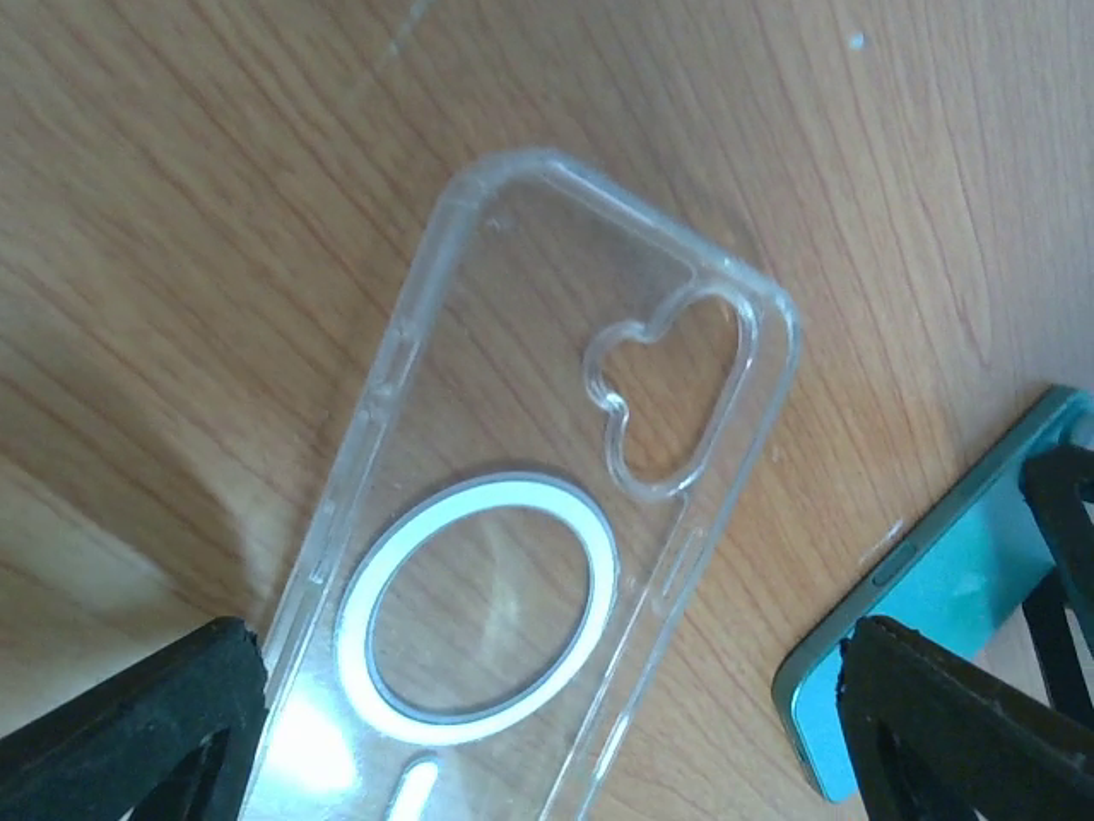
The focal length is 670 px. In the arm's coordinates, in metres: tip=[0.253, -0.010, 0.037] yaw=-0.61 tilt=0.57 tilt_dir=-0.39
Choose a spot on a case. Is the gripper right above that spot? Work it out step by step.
Case: at (462, 657)
Going straight down, the gripper lands at: (462, 564)
Error right in the image ~ -0.001 m
Error up in the image ~ -0.020 m
Image right, in the arm's axes = (cos(yaw), sin(yaw)) = (cos(-0.61), sin(-0.61)) = (0.820, -0.573)
Image up, in the arm's axes = (-sin(yaw), cos(yaw)) = (0.573, 0.820)
Move = error right * image right + error up * image up = -0.001 * (0.820, -0.573) + (-0.020) * (0.573, 0.820) = (-0.012, -0.016) m
New position = tip + move = (0.253, -0.010) + (-0.012, -0.016) = (0.241, -0.026) m
Length of the move = sqrt((-0.012)**2 + (-0.016)**2) = 0.02000 m
Lined up (within 0.02 m)? 0.02000 >= 0.02, so no
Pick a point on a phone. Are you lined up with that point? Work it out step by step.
Phone: at (975, 556)
Going straight down, the gripper lands at: (462, 564)
Error right in the image ~ 0.170 m
Error up in the image ~ -0.046 m
Image right, in the arm's axes = (cos(yaw), sin(yaw)) = (cos(-0.61), sin(-0.61)) = (0.820, -0.573)
Image up, in the arm's axes = (-sin(yaw), cos(yaw)) = (0.573, 0.820)
Move = error right * image right + error up * image up = 0.170 * (0.820, -0.573) + (-0.046) * (0.573, 0.820) = (0.113, -0.135) m
New position = tip + move = (0.253, -0.010) + (0.113, -0.135) = (0.366, -0.145) m
Length of the move = sqrt(0.113**2 + (-0.135)**2) = 0.176 m
Lined up (within 0.02 m)? 0.176 >= 0.02, so no
